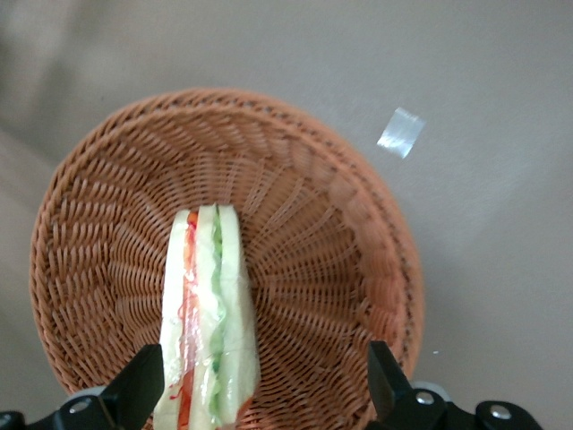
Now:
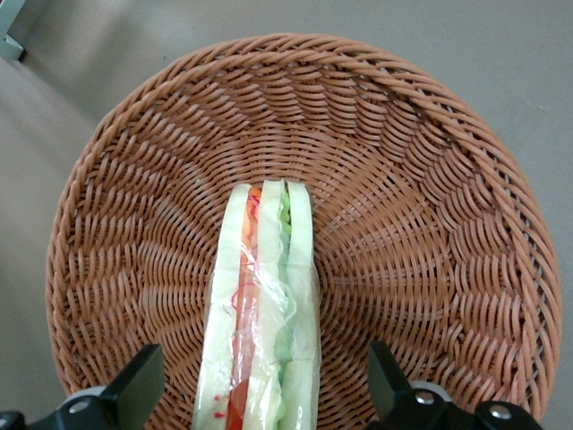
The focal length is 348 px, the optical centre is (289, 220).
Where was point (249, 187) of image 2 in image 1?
[187, 214]
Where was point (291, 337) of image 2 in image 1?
[222, 335]
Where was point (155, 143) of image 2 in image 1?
[105, 182]
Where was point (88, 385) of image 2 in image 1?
[84, 384]
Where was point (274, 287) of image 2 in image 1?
[209, 298]
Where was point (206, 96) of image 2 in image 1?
[141, 141]
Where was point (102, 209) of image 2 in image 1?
[70, 242]
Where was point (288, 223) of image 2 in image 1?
[220, 242]
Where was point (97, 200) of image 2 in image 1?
[63, 236]
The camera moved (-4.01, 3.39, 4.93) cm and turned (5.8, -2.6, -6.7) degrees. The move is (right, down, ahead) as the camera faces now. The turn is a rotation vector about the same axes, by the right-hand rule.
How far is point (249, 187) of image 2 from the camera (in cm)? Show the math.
In image 1: (187, 214)
Lens distortion: small
With the camera's turn undone = (187, 214) rotated by (-5.8, 2.6, 6.7) degrees = (203, 238)
Parallax in y = 238 − 187 = 51 px
Pixels from centre = 238 − 220 = 18 px
Depth = (focal length × move down − pixels from centre × move ahead) / parallax = (348 × 3.39 − 18 × 4.93) / 51 = (1179.72 − 88.74) / 51 = 1090.98 / 51 = 21.4 cm
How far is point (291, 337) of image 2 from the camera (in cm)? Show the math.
In image 1: (222, 335)
Lens distortion: small
With the camera's turn undone = (222, 335) rotated by (-5.8, 2.6, 6.7) degrees = (221, 366)
Parallax in x = 221 − 291 = -70 px
Pixels from centre = 221 − 289 = -68 px
Depth = (focal length × move right − pixels from centre × move ahead) / parallax = (348 × (-4.01) − (-68) × 4.93) / (-70) = (-1395.48 − (-335.24)) / (-70) = -1060.24 / (-70) = 15.1 cm
